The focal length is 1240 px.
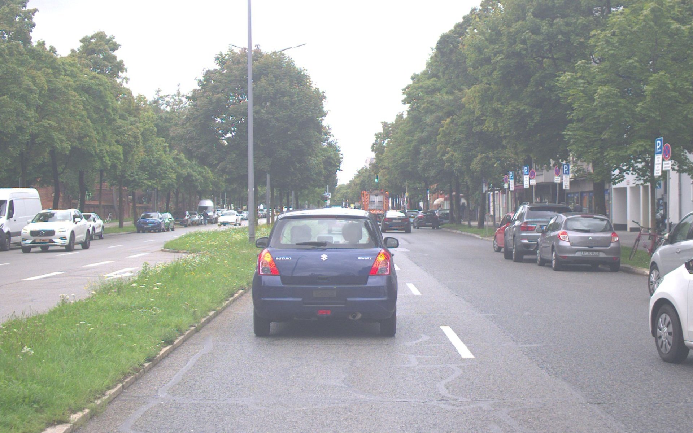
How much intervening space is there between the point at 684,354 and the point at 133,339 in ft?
17.5

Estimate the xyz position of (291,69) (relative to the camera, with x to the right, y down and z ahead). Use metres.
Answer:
(-2.45, -6.57, 57.33)

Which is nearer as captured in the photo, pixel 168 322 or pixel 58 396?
pixel 58 396

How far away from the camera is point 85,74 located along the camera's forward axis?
72686 millimetres

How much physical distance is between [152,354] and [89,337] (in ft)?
1.98

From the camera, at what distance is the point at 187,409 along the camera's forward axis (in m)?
9.47

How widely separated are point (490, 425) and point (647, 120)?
26.5 metres

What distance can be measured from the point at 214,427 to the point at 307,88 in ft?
162

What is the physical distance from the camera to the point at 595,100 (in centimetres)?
3376

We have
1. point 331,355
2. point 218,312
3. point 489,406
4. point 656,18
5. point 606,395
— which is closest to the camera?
point 489,406

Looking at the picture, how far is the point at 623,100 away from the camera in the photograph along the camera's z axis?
32.4m

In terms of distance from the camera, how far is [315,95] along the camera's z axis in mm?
56750

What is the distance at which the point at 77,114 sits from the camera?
6970 cm

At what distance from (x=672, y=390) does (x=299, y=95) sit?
46.6m

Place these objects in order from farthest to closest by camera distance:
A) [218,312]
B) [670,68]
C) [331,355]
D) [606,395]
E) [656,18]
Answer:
[670,68]
[656,18]
[218,312]
[331,355]
[606,395]

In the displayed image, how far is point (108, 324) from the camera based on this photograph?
13087 mm

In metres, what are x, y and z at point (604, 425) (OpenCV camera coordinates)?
(1.87, 1.53, 8.92)

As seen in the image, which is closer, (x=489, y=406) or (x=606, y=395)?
(x=489, y=406)

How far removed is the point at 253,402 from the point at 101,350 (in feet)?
5.27

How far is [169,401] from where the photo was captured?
986 cm

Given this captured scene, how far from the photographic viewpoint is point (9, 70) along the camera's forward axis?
49331 millimetres

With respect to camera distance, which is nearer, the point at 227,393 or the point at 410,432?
the point at 410,432

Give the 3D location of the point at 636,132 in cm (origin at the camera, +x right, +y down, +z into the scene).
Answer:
(803, -216, 3395)
